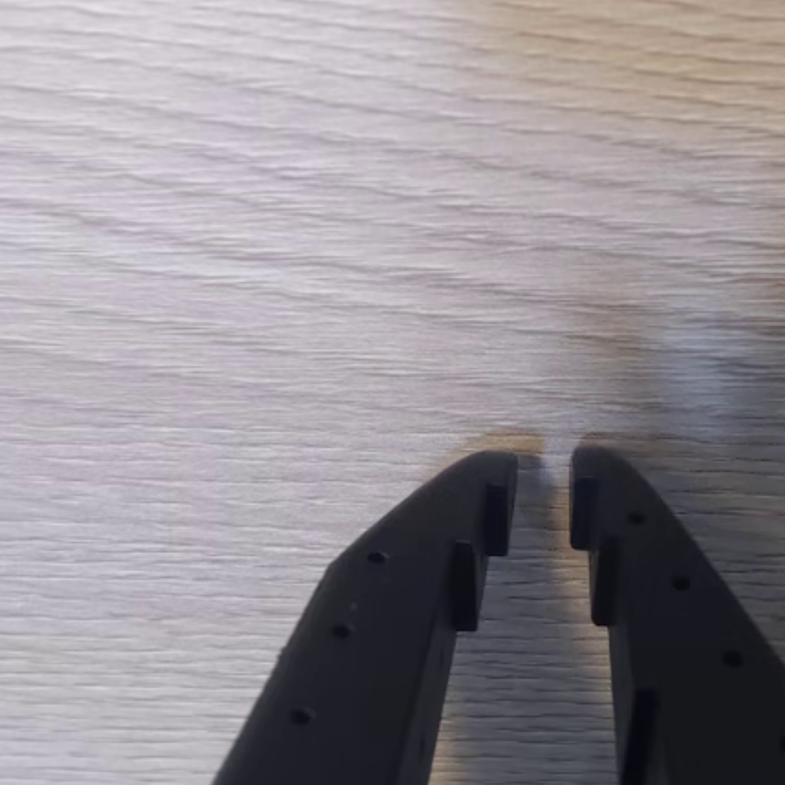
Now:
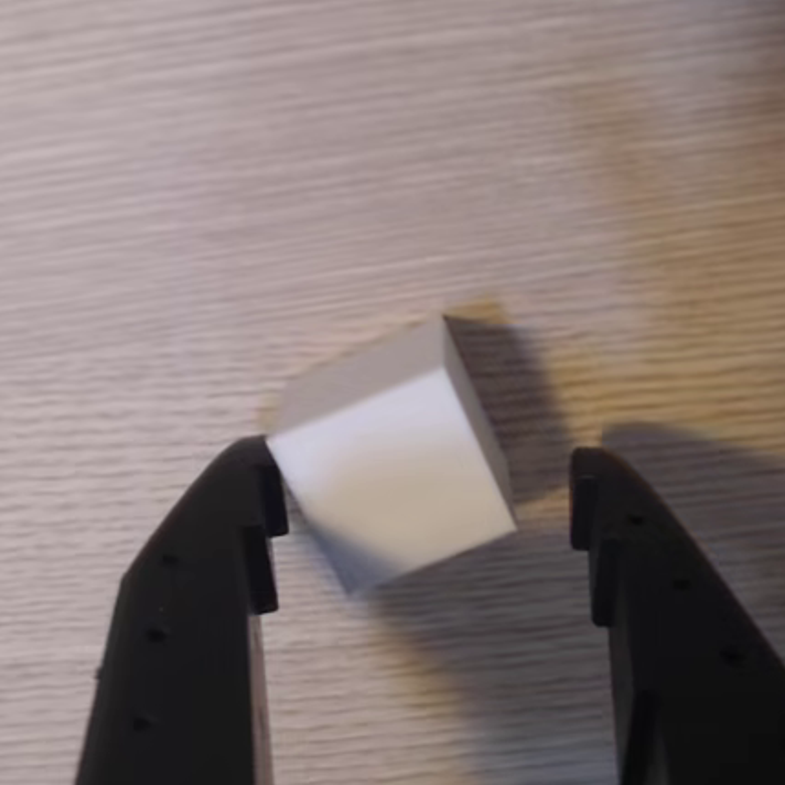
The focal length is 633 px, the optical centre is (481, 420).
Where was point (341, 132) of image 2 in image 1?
out of view
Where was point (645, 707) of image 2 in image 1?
on the gripper
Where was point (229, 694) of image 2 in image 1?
on the gripper
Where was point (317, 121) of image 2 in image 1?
out of view
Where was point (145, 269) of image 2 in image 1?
out of view
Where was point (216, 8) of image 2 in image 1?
out of view
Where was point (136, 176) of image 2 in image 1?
out of view
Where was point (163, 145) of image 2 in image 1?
out of view
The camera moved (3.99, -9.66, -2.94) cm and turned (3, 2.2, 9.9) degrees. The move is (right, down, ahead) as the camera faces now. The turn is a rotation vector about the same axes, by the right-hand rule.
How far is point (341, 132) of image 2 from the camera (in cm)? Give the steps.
In image 1: out of view, so can't triangulate
Depth ≈ 11.9 cm
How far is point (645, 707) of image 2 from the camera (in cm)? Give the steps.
In image 1: it moves with the camera, so can't triangulate
Depth ≈ 7.6 cm
